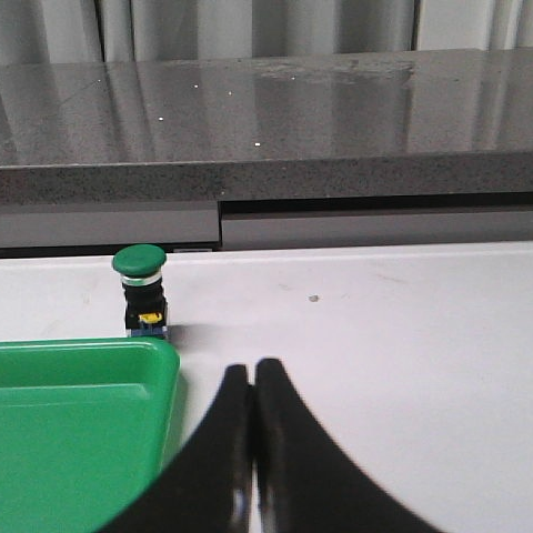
**how much left or right till im lined up with the green button**
82 mm to the left

**tcp to the green tray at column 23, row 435 along the approach axis, how far**
188 mm

**pointing at the green tray: required horizontal and vertical move**
147 mm to the left, 160 mm down

